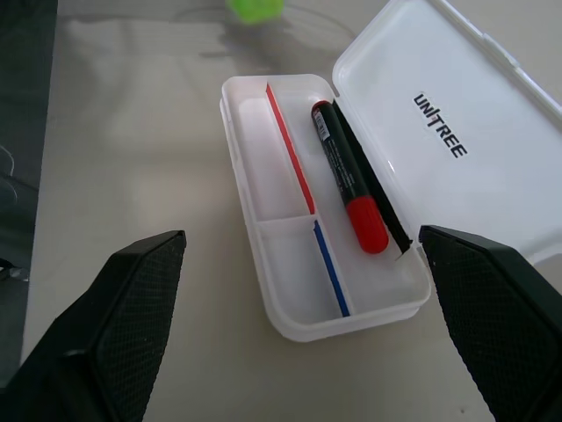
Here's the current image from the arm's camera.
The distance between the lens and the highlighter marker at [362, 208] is 21.1 centimeters.
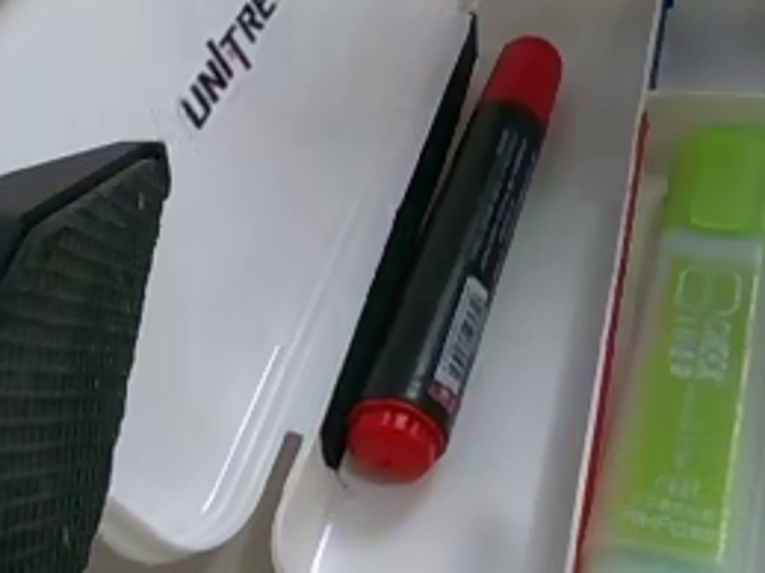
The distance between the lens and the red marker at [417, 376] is 20.0 centimeters.
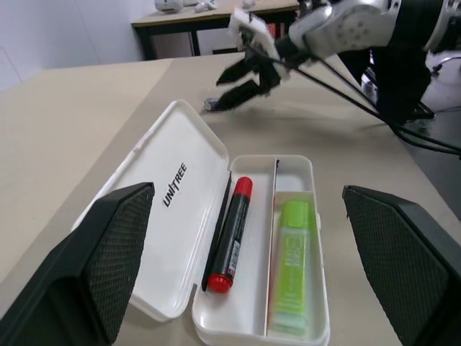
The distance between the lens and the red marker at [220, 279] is 19.6 centimeters.
